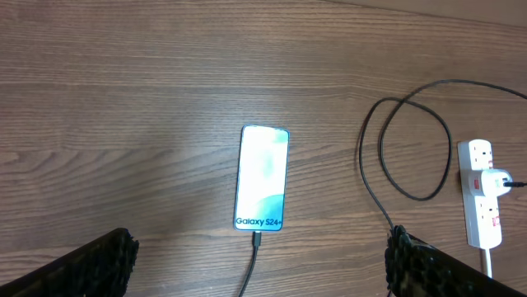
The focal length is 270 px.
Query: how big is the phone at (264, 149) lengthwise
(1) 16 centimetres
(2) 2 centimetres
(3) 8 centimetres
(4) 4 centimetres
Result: (1)
